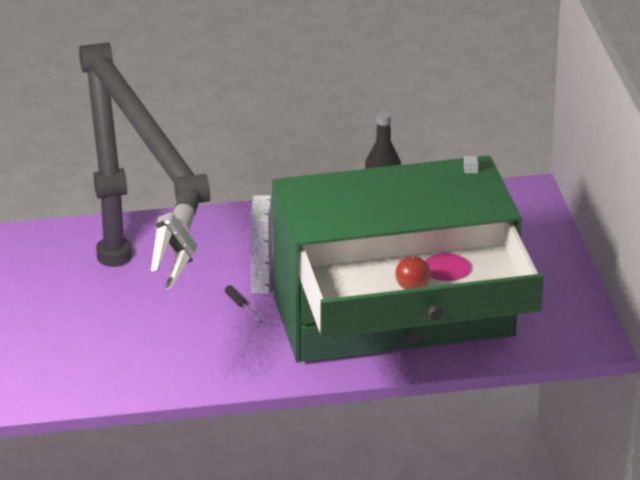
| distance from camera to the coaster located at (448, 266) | 5.2 metres |
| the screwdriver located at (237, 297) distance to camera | 5.4 metres |
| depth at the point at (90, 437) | 6.2 metres |
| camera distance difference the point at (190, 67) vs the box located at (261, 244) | 2.3 metres |
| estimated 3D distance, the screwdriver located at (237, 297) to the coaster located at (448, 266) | 0.5 metres |
